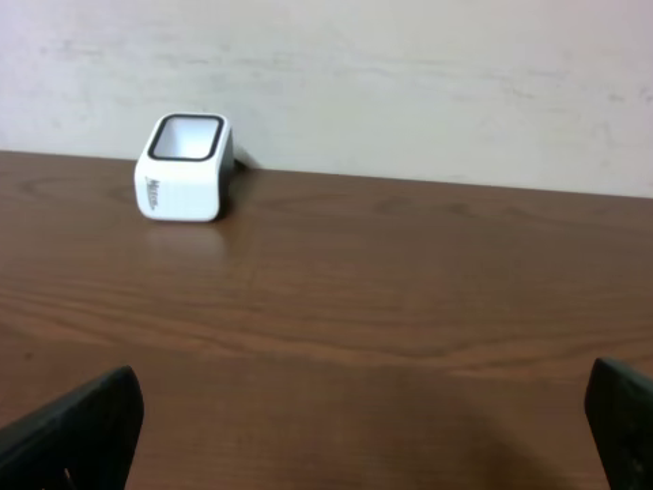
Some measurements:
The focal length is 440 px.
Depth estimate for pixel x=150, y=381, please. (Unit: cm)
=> 30.4
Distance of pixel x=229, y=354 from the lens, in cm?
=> 32.5
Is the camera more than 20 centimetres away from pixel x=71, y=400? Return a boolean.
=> false
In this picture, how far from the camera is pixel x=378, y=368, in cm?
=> 31.3
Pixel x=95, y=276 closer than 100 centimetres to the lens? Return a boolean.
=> true
